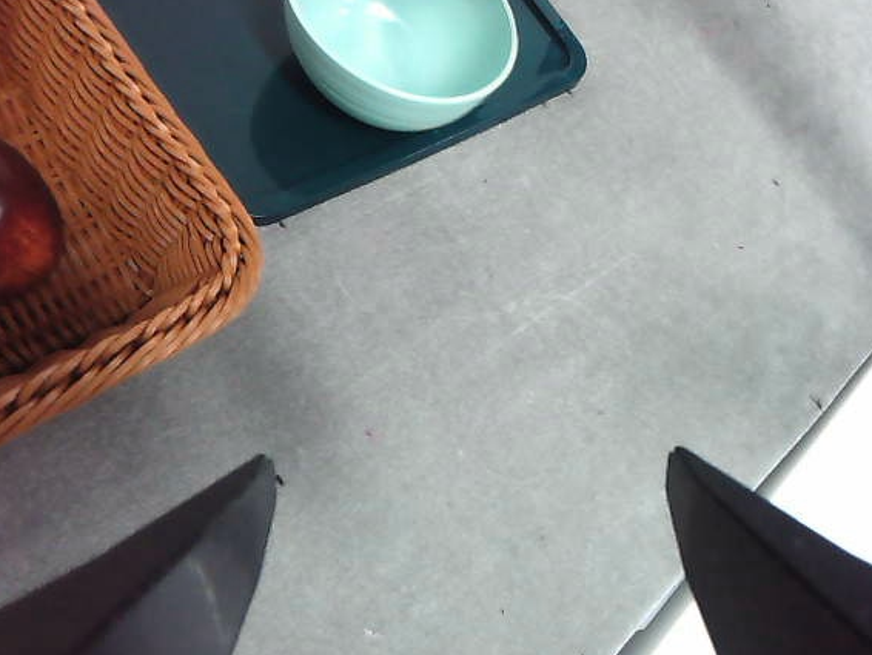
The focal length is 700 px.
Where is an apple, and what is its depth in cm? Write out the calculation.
Position in the image: (16, 218)
Endpoints: (16, 151), (16, 295)
Apparent span = 295 − 151 = 144 px
Physical span ≈ 5.1 cm
Depth = focal length × physical span ÷ apparent span = 700 × 5.1 ÷ 144 = 24.8 cm
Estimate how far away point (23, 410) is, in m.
0.218
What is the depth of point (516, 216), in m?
0.398
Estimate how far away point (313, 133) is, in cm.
36.3
